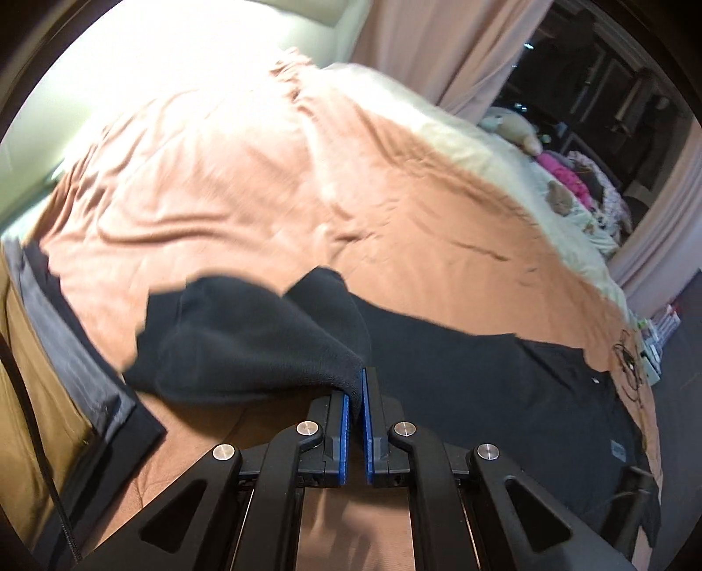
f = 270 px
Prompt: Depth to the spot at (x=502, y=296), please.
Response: Approximately 44.0 cm.

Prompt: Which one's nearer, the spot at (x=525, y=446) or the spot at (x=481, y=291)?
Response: The spot at (x=525, y=446).

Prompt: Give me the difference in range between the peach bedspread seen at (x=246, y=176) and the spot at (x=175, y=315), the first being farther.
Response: Approximately 11.1 cm.

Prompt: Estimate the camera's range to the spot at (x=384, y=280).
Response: Approximately 35.1 cm.

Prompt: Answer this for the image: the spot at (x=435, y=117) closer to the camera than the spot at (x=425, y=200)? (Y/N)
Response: N.

